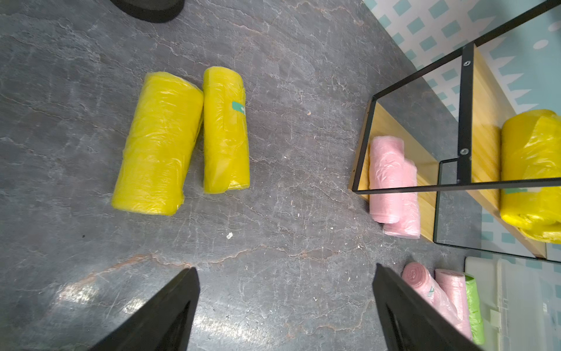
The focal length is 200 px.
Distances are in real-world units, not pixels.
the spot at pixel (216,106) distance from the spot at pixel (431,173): 53.8 cm.
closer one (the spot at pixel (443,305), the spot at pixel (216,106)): The spot at pixel (216,106).
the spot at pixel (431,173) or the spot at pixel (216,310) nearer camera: The spot at pixel (216,310).
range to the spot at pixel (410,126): 50.1 cm.
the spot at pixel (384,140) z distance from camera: 36.0 cm.
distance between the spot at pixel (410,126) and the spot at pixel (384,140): 20.6 cm.
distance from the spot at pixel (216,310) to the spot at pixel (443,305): 43.4 cm.
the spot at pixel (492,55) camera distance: 49.1 cm.
